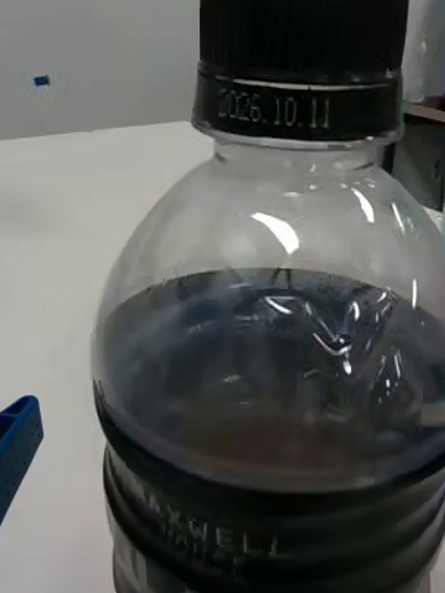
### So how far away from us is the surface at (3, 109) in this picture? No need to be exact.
Somewhere near 1.20 m.

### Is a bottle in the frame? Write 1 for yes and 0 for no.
1

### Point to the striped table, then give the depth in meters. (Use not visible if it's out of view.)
not visible

